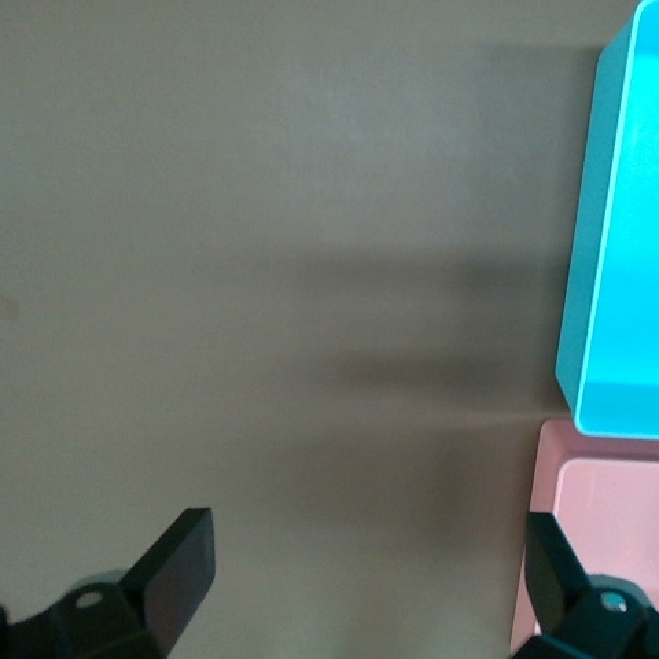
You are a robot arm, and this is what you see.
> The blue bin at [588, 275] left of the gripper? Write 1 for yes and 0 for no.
0
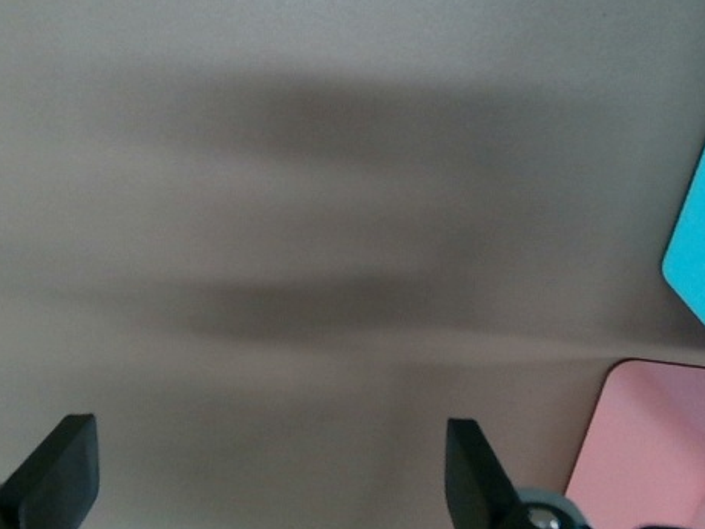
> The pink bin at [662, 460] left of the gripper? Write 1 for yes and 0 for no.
0
